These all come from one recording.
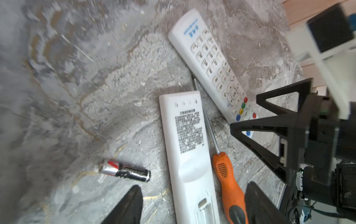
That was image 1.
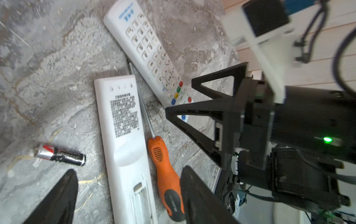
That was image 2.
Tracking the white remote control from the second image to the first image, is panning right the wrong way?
no
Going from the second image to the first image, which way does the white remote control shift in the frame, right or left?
right
